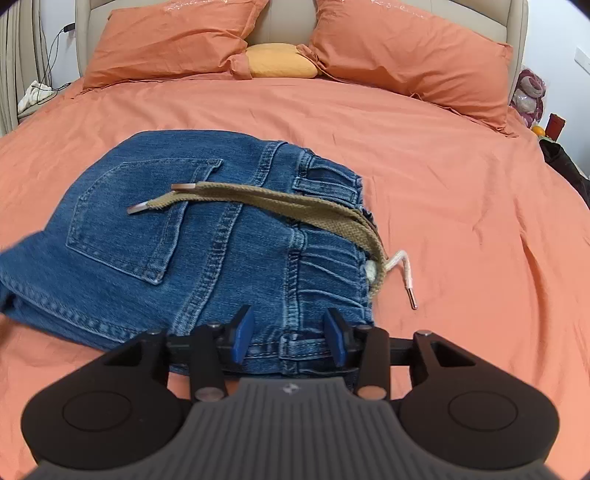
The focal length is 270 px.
Query: Would the tan strap seen at column 277, row 201 be farther from the viewpoint than the point at column 448, row 233?
Result: no
Query: Estimate depth: the yellow cushion seen at column 280, row 61.
Result: It's about 67.4 cm away.
Query: Could you tell me how far apart the tan strap seen at column 277, row 201 and the yellow cushion seen at column 280, row 61 really are?
Result: Estimated: 71.3 cm.
Query: depth check: the white drawstring seen at column 407, row 273 vs the point at column 408, row 444, which is farther
Result: That would be the white drawstring seen at column 407, row 273.
Query: Relative to the camera, is the point at column 221, row 57 nearer than the point at column 115, row 339?
Result: no
Query: Judging by depth only, is the point at column 446, row 160 nearer to the viewer than the point at column 133, row 348?
Result: no
Query: I want to know how far the point at column 394, row 174 is from the camera.
Result: I'd estimate 36.2 cm.
